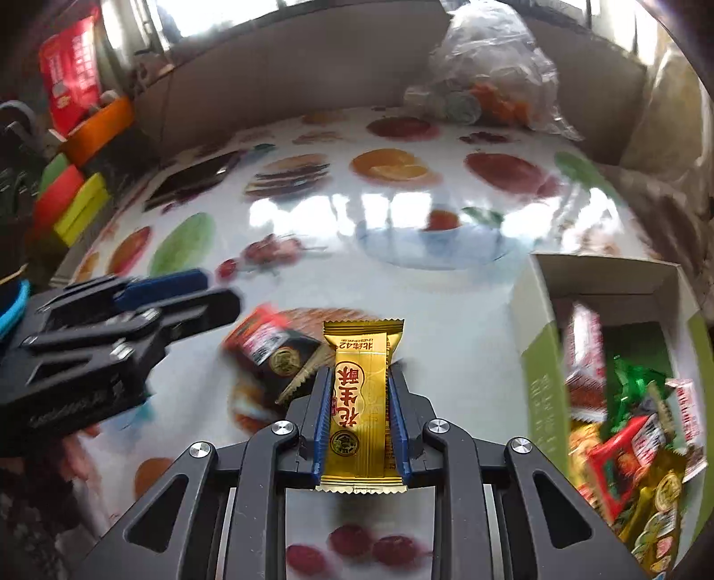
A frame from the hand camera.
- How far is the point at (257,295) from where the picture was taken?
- From where the picture was taken, the point at (257,295) is about 6.7 inches away.
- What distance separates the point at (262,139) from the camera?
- The distance from the camera to the point at (262,139) is 13.5 inches.
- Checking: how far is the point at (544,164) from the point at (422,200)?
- The Euclidean distance from the point at (544,164) to the point at (422,200) measures 6.6 inches.
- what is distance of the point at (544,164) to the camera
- The point at (544,164) appears at a camera distance of 8.5 inches.
